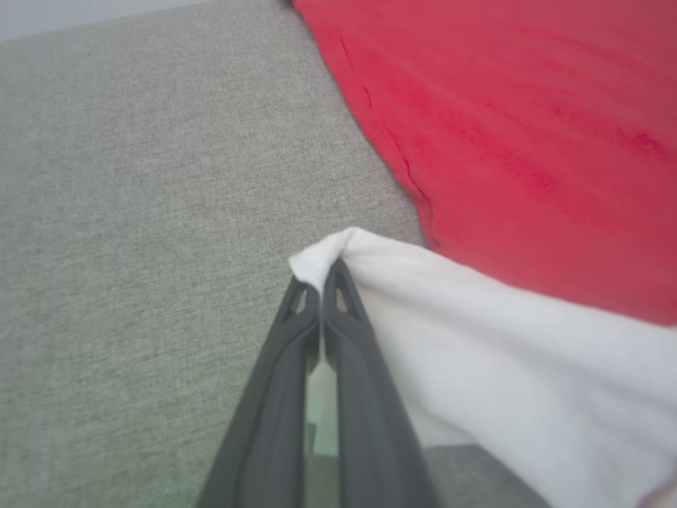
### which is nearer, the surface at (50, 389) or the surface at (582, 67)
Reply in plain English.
Pretty sure it's the surface at (50, 389).

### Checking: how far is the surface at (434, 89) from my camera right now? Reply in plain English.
Depth: 7.6 inches.

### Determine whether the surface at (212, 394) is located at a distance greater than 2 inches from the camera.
Yes

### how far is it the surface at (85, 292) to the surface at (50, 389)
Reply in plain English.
About 1.4 inches, straight-line.

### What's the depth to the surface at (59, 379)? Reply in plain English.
4.6 inches or so.

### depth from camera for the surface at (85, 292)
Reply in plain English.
Somewhere near 5.2 inches.

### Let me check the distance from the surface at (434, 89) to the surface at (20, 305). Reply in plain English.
Best guess: 8.7 inches.

